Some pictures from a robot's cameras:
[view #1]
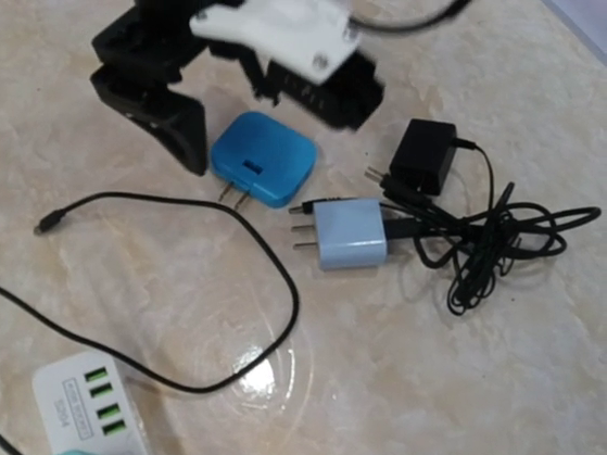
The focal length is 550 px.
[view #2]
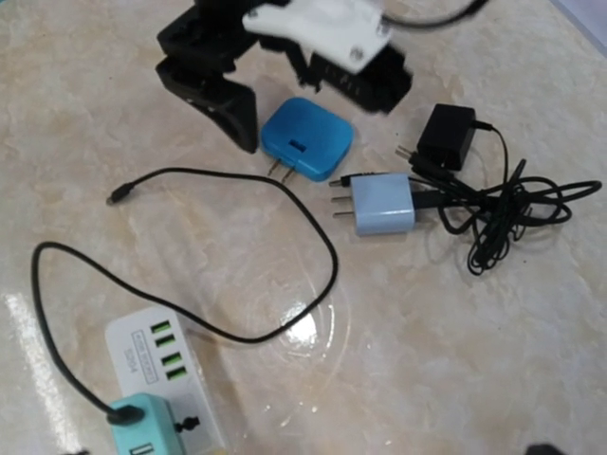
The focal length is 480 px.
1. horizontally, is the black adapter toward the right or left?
Right.
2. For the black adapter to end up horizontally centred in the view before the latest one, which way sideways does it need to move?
Left.
